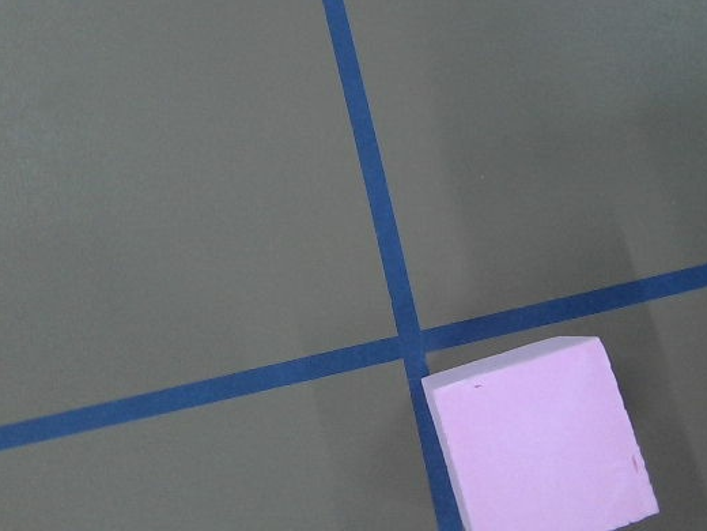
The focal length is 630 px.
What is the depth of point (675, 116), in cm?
30.4
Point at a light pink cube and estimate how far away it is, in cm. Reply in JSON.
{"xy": [535, 429], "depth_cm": 21.6}
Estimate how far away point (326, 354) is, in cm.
27.8
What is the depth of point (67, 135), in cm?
29.4
